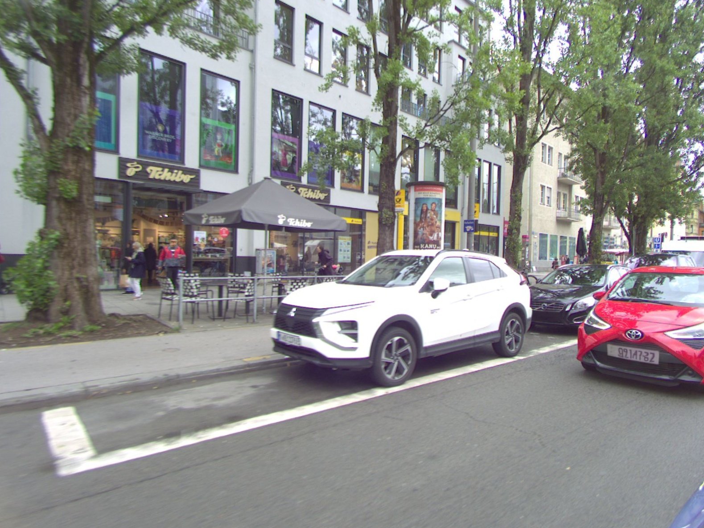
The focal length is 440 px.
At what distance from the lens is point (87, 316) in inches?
316

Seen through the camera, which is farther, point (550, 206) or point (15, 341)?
point (550, 206)

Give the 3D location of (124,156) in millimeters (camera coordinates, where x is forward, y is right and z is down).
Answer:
(14696, -7427, -3381)

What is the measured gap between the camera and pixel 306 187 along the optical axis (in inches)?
760

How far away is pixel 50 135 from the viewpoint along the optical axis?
7.62 metres

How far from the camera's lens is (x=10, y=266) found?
7.30 meters

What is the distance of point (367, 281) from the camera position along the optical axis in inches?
235

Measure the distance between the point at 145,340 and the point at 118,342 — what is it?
15.0 inches

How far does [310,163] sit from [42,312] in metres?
7.38

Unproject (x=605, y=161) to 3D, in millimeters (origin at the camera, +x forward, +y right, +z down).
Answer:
(22912, 13371, -5205)

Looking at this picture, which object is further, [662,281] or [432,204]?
[432,204]

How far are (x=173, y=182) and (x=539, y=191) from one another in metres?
34.8

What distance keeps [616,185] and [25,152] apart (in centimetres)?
2434

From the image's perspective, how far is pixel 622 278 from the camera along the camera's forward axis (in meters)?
6.41

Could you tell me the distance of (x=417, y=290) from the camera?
18.3 ft

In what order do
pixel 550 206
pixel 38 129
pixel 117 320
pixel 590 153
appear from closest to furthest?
pixel 38 129, pixel 117 320, pixel 590 153, pixel 550 206

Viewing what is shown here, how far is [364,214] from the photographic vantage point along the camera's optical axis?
2328 centimetres

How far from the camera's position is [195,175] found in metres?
16.2

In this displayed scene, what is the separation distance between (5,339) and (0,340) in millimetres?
90

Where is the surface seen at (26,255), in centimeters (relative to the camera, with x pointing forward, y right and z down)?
(755, -542, -13)

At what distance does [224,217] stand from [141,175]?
742 cm

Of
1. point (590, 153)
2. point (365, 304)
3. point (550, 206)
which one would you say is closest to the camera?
point (365, 304)

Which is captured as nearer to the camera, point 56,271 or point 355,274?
point 355,274
